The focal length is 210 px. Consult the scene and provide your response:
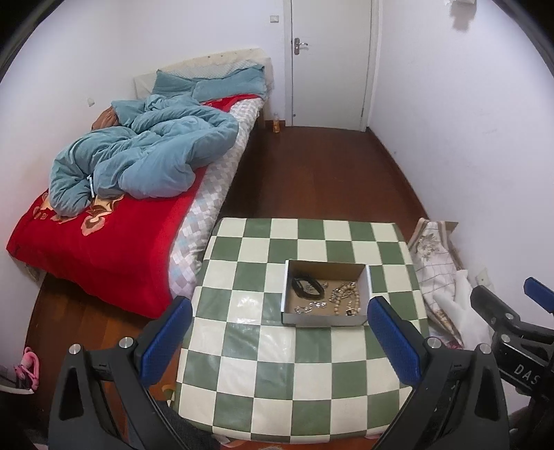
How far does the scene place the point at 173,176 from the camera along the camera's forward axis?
1.924 ft

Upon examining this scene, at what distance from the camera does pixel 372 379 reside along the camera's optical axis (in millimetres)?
318

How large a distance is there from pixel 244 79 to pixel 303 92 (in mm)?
655

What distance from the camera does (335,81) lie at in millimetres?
1809

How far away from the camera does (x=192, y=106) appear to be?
0.907 metres

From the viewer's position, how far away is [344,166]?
166.5 centimetres

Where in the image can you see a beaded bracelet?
(345, 296)

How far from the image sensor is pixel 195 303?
0.453 m

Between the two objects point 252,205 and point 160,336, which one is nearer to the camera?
point 160,336

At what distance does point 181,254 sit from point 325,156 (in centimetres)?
155.6

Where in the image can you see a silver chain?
(310, 306)

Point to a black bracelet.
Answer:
[305,286]

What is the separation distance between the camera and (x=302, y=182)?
1518mm

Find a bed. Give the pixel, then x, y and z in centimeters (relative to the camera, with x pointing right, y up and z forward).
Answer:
(114, 221), at (-56.0, 1.8, 57.7)

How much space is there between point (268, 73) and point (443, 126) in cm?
166.2

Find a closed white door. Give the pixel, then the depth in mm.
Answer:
(331,62), 1647 mm

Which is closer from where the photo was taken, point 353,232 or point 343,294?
point 343,294

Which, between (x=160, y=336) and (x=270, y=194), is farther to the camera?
(x=270, y=194)

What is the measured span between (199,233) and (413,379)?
2.067 ft

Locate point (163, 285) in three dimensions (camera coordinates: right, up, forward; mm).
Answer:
(-308, -161, 499)

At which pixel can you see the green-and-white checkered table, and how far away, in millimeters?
(263, 350), 380 millimeters

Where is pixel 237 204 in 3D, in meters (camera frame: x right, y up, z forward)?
(-0.261, 0.138, 1.381)

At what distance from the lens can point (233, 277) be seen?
501 millimetres
